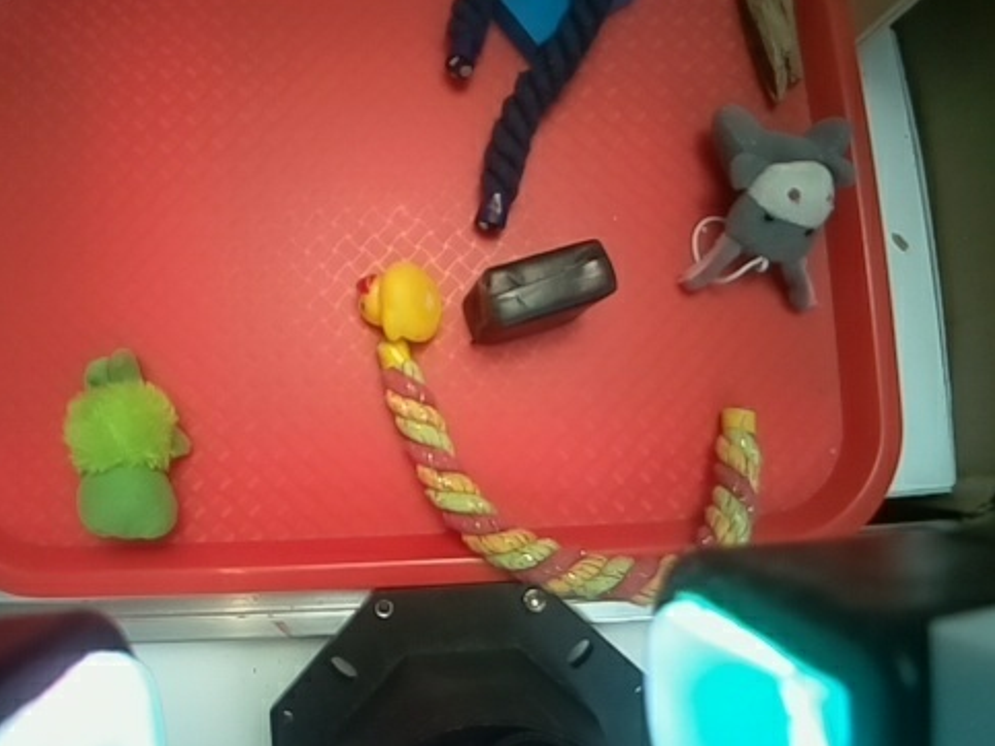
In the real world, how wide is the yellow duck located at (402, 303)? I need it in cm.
3.4 centimeters.
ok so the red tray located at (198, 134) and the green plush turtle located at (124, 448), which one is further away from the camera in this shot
The red tray.
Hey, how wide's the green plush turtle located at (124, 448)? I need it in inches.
1.8 inches.
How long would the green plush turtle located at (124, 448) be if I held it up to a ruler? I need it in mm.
76 millimeters.
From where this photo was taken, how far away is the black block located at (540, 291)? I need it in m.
0.256 meters.
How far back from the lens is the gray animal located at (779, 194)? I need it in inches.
10.2 inches.
